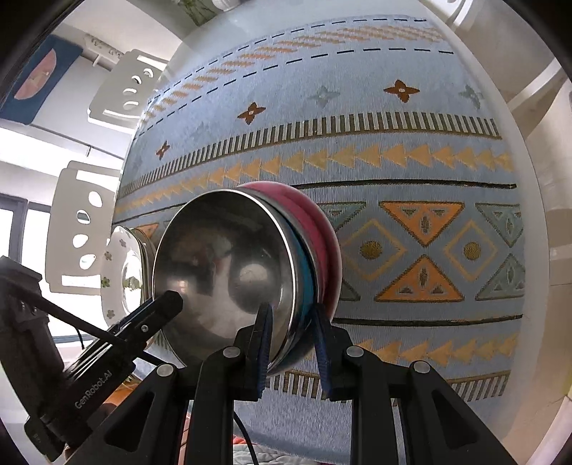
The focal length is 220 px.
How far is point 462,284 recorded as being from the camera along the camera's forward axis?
5.87 inches

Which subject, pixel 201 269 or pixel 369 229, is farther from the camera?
pixel 369 229

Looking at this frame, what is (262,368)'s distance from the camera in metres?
0.076

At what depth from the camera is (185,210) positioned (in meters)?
0.140

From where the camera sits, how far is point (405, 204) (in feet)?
0.579

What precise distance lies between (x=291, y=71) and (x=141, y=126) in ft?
1.380

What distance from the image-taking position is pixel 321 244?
0.134 m

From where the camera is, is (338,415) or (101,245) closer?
(338,415)

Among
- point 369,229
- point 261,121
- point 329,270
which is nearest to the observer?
point 329,270

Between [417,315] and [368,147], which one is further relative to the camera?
[368,147]

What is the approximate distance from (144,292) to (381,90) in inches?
14.98

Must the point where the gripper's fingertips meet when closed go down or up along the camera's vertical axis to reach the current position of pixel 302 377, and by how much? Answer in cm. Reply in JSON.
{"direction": "down", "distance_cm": 8.8}

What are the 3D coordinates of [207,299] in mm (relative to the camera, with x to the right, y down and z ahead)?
(-66, 37, 167)

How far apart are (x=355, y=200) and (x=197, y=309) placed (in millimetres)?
170

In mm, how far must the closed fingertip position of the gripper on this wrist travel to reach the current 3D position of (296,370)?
108

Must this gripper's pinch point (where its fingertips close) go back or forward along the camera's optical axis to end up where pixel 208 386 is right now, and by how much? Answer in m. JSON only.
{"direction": "back", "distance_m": 0.071}

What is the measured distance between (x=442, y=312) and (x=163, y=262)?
9.13 inches

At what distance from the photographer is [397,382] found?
0.063 metres

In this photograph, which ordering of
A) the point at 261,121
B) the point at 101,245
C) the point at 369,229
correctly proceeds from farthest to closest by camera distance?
the point at 101,245 > the point at 261,121 > the point at 369,229

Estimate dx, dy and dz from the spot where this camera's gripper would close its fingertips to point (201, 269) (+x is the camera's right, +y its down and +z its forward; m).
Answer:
(-0.068, -0.024, 0.030)

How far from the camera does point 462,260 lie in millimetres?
151

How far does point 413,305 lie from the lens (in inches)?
6.55

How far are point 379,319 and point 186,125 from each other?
16.23 inches

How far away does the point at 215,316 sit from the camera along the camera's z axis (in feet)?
0.552

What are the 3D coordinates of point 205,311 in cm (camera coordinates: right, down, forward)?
(-6.8, 4.7, 16.8)

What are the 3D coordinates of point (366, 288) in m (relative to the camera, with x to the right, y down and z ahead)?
(0.068, 0.030, 0.185)

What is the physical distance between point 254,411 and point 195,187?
0.997 feet
